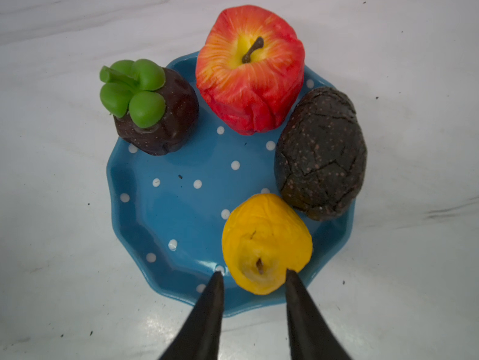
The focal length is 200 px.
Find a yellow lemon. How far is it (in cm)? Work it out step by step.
Pixel: (267, 244)
Edges: (229, 270), (298, 215)
Apparent size = √((298 - 229)² + (270 - 215)²) = 88 px
Actual size ≈ 5.0 cm
Distance from the camera = focal length × actual size / apparent size = 200 × 5.0 / 88 = 11.4 cm
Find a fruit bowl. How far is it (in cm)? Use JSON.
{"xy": [176, 194], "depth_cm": 17.2}
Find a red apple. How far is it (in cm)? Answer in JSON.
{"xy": [251, 57], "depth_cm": 11.4}
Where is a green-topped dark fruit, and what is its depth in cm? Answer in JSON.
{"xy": [147, 96], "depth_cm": 12.6}
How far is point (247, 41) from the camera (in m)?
0.114
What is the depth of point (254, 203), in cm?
12.6
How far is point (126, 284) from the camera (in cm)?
17.3
